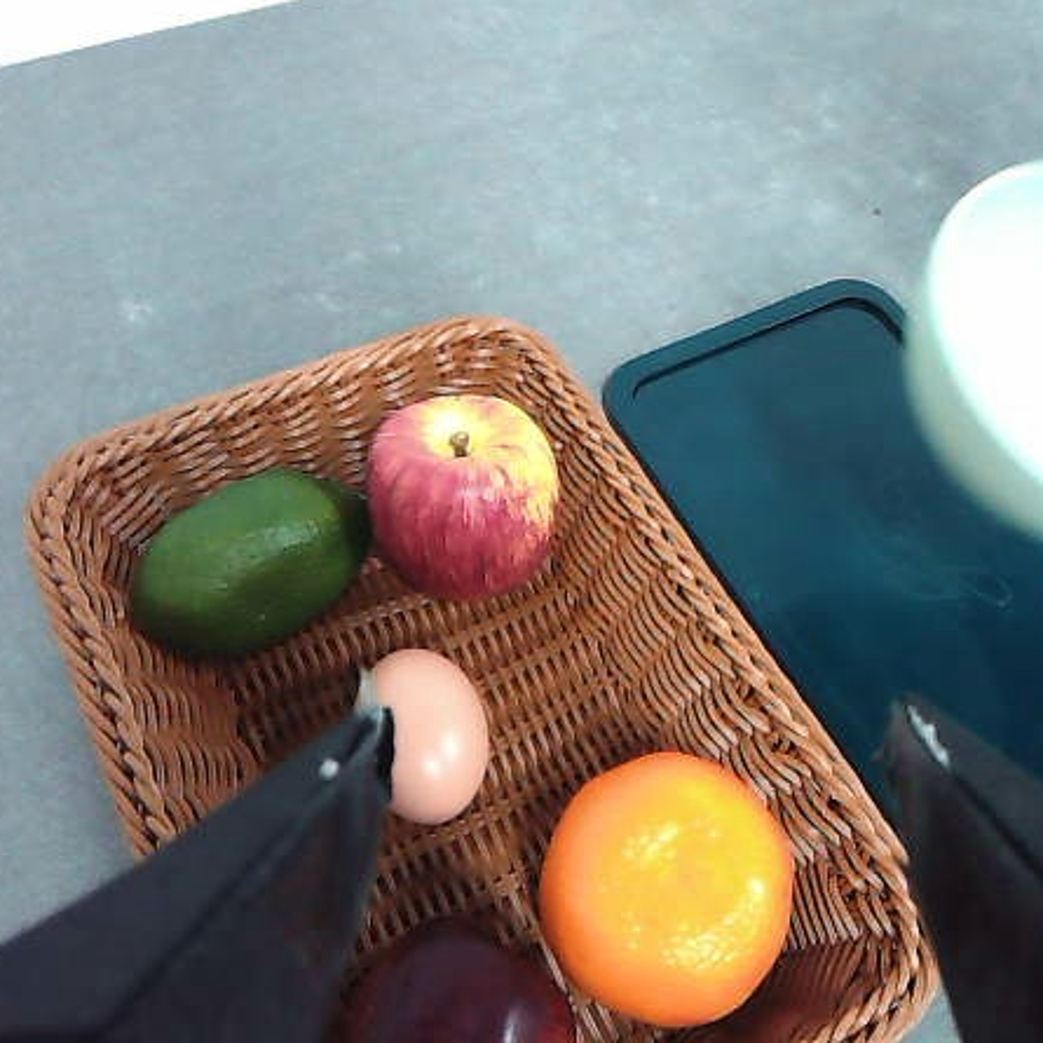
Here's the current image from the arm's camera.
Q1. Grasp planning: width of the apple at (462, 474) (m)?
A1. 0.066 meters wide.

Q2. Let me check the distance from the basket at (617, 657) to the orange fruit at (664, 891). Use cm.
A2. Estimated: 11.2 centimeters.

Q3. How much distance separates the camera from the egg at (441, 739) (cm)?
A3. Somewhere near 34.8 centimeters.

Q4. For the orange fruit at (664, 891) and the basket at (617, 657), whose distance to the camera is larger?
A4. That's the basket.

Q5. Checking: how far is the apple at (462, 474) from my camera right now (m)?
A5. Roughly 0.367 meters.

